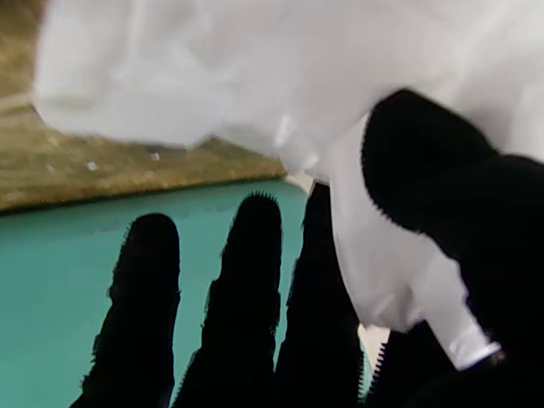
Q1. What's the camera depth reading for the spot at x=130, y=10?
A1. 8.2 cm

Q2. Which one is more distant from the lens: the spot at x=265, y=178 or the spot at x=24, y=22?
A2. the spot at x=265, y=178

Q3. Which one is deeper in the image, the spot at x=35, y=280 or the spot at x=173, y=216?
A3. the spot at x=173, y=216

